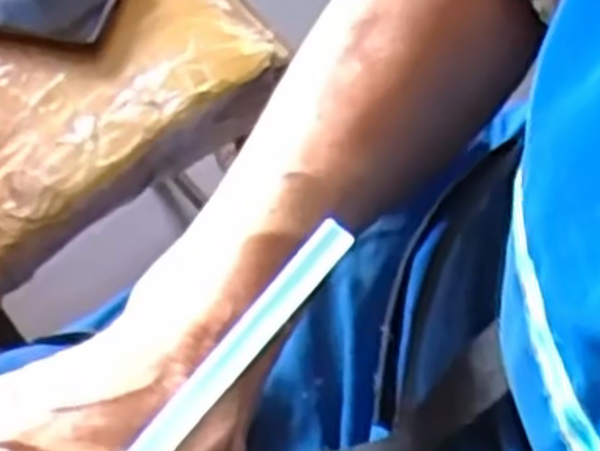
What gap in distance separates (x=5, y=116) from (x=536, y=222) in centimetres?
48.6

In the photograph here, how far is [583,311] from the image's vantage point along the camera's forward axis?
0.217 metres

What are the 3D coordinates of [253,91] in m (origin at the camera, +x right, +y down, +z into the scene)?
(-0.032, -0.088, 0.651)

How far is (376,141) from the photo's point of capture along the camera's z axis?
31.5 cm

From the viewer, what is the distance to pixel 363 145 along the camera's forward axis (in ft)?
1.025

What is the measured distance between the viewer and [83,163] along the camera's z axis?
62.5 cm

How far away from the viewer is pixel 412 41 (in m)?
0.324

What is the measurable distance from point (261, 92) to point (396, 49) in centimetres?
34.1

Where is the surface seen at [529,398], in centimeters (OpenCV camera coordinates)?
(6.0, 4.6, 25.6)

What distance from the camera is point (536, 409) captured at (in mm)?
252

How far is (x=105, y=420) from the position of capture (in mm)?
249

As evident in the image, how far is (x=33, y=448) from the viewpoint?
23.6cm

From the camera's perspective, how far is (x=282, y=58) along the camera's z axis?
0.662 meters

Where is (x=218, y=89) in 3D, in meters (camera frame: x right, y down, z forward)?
(-0.054, -0.088, 0.642)
